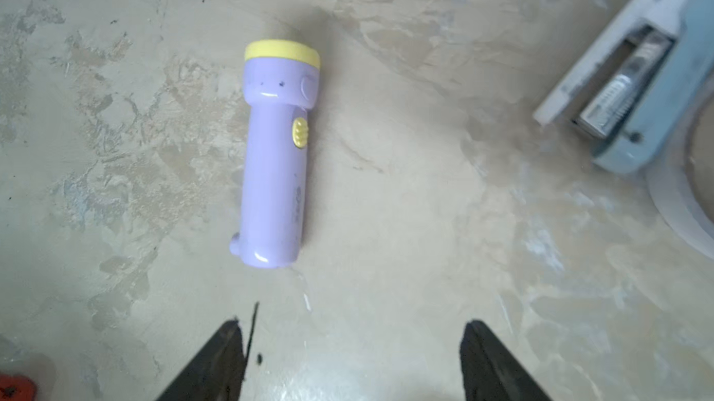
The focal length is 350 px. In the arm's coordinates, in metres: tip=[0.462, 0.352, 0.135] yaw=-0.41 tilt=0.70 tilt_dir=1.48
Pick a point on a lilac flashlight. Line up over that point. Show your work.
Lilac flashlight: at (281, 69)
Going straight down, the gripper lands at: (404, 282)
Error right in the image ≈ -0.061 m
Error up in the image ≈ 0.110 m
Image right, in the arm's axes = (cos(yaw), sin(yaw)) = (cos(-0.41), sin(-0.41)) = (0.917, -0.399)
Image up, in the arm's axes = (-sin(yaw), cos(yaw)) = (0.399, 0.917)
Move = error right × image right + error up × image up = -0.061 × (0.917, -0.399) + 0.110 × (0.399, 0.917) = (-0.012, 0.125) m
New position = tip + move = (0.462, 0.352) + (-0.012, 0.125) = (0.450, 0.477) m
Length of the move = √((-0.012)² + 0.125²) = 0.126 m
Already lined up (within 0.02 m)? 0.126 ≥ 0.02, so no
